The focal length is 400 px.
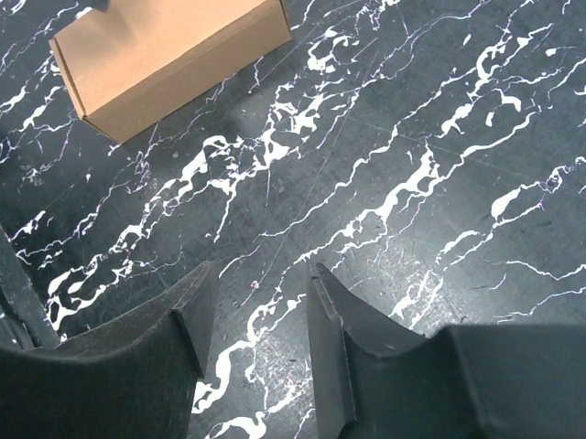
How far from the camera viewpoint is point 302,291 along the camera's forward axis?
29.6cm

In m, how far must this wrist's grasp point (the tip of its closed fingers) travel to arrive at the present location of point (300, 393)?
0.170

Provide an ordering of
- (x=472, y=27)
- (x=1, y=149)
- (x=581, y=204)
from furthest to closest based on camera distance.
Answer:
(x=1, y=149) → (x=472, y=27) → (x=581, y=204)

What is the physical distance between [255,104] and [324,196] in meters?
0.101

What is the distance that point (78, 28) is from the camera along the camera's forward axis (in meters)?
0.326

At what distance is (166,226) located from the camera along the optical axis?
1.079 ft

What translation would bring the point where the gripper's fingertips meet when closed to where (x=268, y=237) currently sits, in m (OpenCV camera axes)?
(-0.006, -0.005, 0.161)

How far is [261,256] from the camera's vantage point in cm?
30.8

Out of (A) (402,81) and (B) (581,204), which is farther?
(A) (402,81)

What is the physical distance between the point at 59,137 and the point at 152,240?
0.489 ft

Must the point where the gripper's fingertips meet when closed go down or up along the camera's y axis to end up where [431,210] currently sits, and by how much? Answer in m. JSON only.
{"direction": "up", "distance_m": 0.025}

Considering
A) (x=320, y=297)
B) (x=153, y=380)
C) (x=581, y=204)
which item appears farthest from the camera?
(x=581, y=204)

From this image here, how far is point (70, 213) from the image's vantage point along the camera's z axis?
0.350 meters

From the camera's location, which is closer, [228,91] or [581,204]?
[581,204]

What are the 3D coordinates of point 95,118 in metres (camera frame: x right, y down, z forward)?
(-0.158, -0.081, 0.311)

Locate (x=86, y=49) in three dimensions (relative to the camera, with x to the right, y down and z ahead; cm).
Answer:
(-17.0, -14.0, 31.9)

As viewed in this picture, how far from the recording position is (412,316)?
27.8 cm

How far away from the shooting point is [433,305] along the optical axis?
0.277 meters

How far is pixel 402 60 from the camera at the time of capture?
0.321m

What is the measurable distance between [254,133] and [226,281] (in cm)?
12.3

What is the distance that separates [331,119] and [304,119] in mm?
22

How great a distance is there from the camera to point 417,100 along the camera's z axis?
1.021 feet

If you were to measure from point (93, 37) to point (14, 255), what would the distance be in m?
0.208

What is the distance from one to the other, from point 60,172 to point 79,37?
0.394ft

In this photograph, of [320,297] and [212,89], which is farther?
[212,89]

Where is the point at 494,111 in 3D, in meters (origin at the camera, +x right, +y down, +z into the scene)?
(0.149, -0.080, 0.298)

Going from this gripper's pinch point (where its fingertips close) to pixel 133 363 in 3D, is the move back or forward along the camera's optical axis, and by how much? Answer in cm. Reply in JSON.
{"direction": "back", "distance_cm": 8.8}
